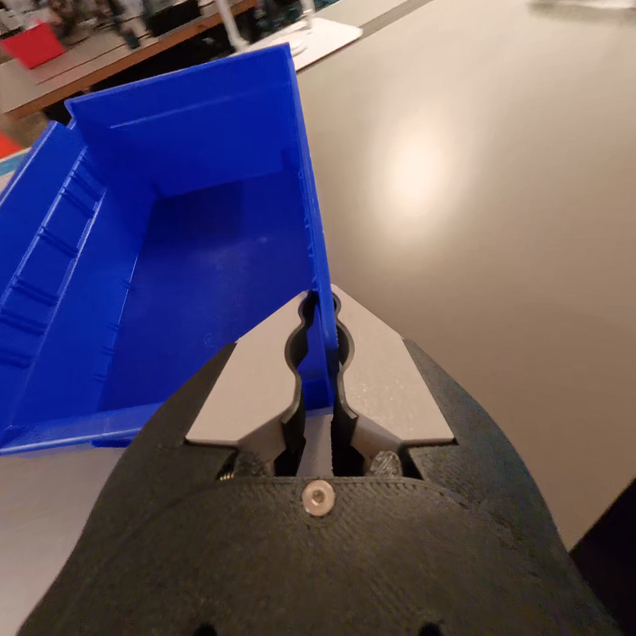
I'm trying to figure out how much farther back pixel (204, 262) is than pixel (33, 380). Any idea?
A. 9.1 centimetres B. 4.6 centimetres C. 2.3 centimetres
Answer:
A
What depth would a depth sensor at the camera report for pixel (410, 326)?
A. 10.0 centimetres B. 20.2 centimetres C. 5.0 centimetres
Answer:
B
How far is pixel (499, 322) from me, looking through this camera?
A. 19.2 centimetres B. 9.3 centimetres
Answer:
A
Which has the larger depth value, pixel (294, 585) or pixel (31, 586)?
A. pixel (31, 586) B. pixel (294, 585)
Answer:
A
